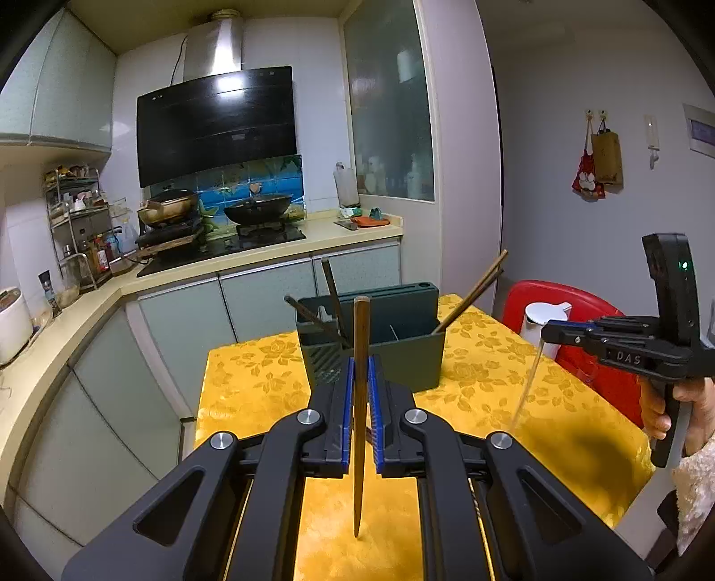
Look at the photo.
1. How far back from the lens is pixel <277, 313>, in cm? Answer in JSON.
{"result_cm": 106.5}
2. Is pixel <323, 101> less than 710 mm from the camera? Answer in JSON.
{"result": false}
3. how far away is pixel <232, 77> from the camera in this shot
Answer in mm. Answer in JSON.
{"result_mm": 941}
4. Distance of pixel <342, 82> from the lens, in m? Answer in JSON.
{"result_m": 1.259}
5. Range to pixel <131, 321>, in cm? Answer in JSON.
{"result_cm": 83.2}
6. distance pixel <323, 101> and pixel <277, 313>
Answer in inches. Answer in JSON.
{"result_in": 47.5}
